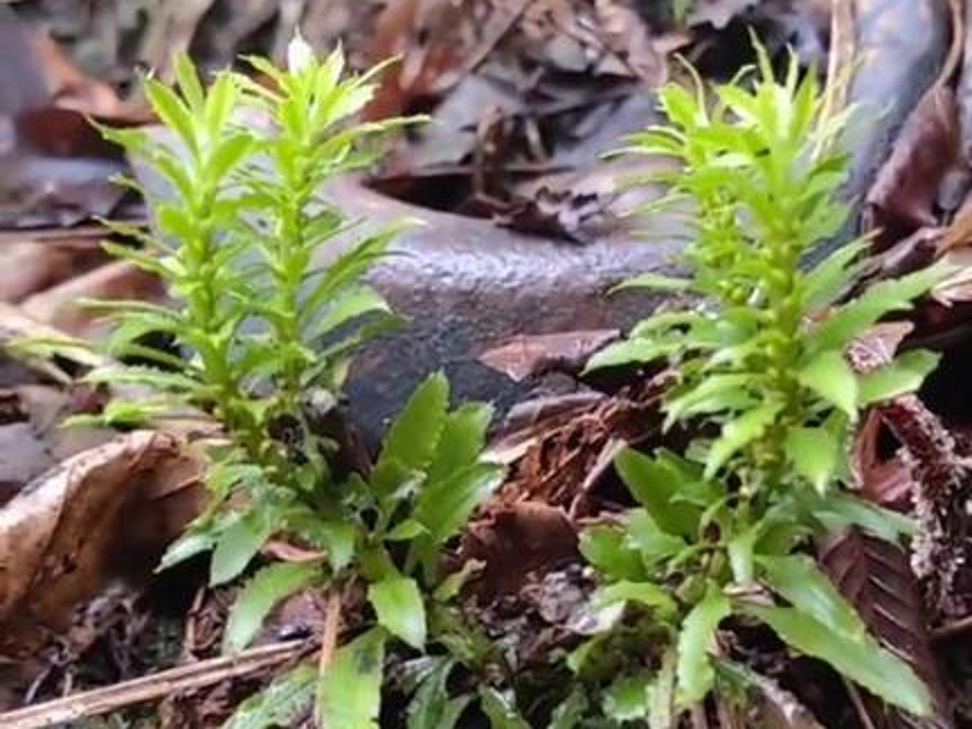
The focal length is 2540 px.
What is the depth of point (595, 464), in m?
0.356
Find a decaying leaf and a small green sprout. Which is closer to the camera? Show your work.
Decaying leaf: at (907, 637), depth ≈ 34.2 cm
Small green sprout: at (748, 408), depth ≈ 29.2 cm
Compare the depths: 29.2 < 34.2
Closer to the camera: small green sprout
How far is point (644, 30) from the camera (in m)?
0.485
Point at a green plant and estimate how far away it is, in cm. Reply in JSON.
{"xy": [286, 385], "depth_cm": 30.6}
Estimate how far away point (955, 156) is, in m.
0.404
